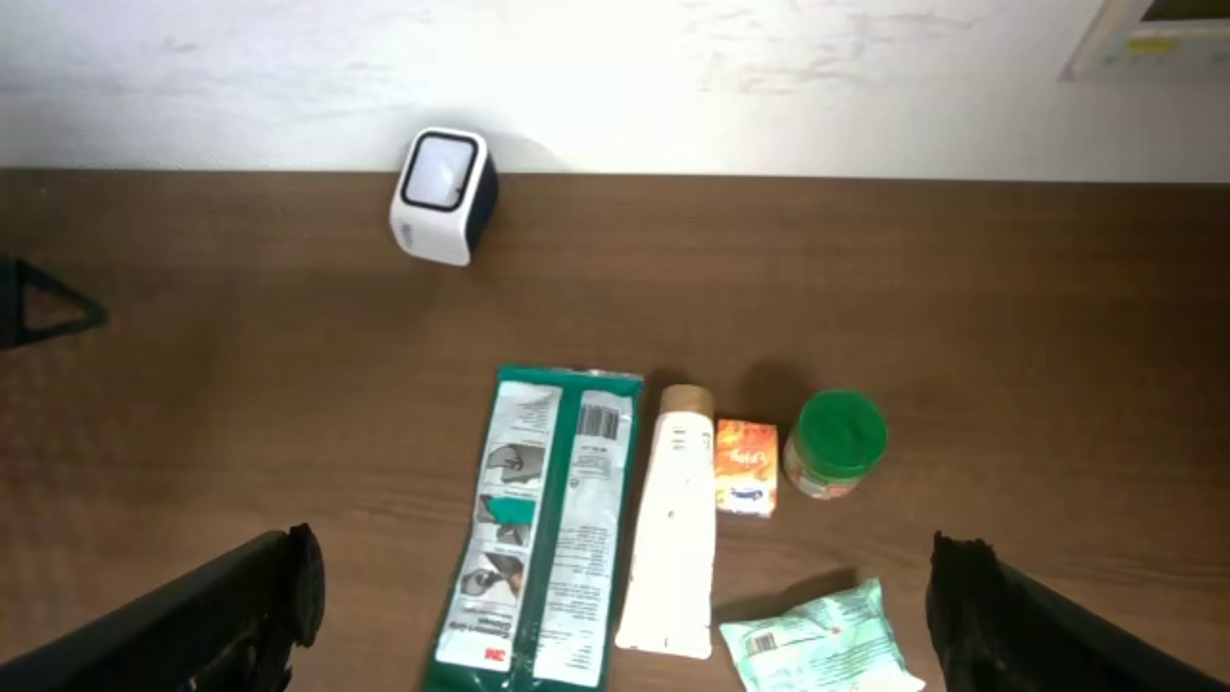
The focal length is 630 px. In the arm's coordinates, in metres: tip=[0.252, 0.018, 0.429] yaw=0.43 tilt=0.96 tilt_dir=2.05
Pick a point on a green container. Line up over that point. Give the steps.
Green container: pixel (838, 435)
Spot straight below the gripper: (657, 682)
Error right in the image ≈ 0.144 m
Error up in the image ≈ 0.163 m
Image right, in the arm's axes = (cos(yaw), sin(yaw)) = (cos(0.43), sin(0.43)) = (0.909, 0.417)
Image up, in the arm's axes = (-sin(yaw), cos(yaw)) = (-0.417, 0.909)
Move = error right × image right + error up × image up = 0.144 × (0.909, 0.417) + 0.163 × (-0.417, 0.909) = (0.063, 0.208) m
Target = tip + move = (0.252, 0.018) + (0.063, 0.208) = (0.315, 0.226) m
Distance to move = √(0.063² + 0.208²) = 0.217 m
Already lined up (within 0.02 m)? 0.217 ≥ 0.02, so no
